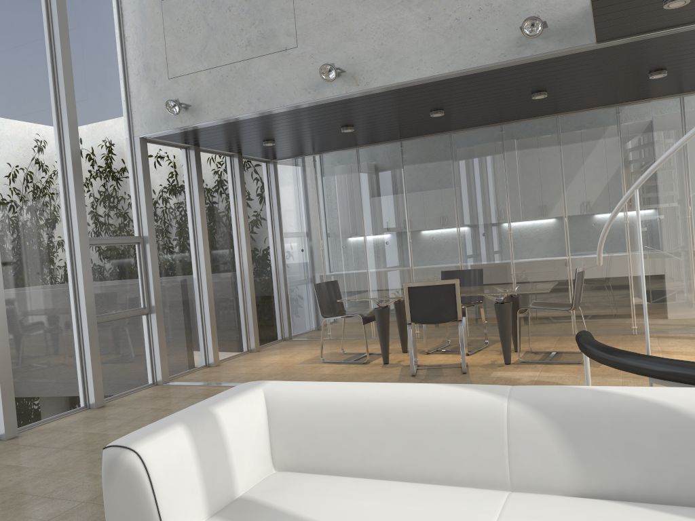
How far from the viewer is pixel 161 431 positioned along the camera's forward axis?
7.22ft

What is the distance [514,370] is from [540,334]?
1945 millimetres

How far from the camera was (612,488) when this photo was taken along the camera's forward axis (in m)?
2.06

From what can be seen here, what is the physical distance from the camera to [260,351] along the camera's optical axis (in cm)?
825

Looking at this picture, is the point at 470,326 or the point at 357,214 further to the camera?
the point at 357,214

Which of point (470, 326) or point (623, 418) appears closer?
point (623, 418)

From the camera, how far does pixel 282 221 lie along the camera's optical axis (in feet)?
29.5

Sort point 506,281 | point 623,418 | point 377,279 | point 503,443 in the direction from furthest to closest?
point 377,279, point 506,281, point 503,443, point 623,418

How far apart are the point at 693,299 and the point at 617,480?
5658mm

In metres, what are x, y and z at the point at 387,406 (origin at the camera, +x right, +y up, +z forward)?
(0.16, -0.59, 2.44)

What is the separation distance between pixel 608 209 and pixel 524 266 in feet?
3.86

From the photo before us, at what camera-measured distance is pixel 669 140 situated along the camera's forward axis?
22.4 ft

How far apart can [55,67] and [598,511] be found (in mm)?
5748

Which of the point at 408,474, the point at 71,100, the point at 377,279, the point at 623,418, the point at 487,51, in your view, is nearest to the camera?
the point at 623,418

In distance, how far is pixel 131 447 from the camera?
208 centimetres

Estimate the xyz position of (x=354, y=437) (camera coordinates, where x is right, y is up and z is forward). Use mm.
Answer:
(29, -727, 2465)

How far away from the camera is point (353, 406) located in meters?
2.50

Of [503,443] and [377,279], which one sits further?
[377,279]

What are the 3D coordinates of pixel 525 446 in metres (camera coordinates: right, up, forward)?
(0.65, -0.68, 2.19)

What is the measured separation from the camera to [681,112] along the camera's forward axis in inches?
267

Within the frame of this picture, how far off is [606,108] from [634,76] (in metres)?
1.34

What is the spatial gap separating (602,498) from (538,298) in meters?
5.63

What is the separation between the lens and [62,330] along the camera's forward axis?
554cm
